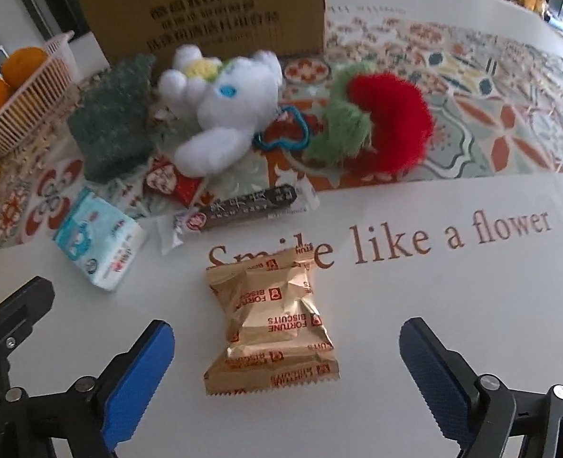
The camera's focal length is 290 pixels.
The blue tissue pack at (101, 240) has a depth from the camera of 17 cm.
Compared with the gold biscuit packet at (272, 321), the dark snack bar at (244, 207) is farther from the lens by 5 cm.
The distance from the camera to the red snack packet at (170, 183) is 19 cm.
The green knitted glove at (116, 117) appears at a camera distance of 22 cm.
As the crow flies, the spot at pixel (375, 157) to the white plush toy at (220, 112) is 11 cm.
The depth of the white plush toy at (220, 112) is 18 cm.
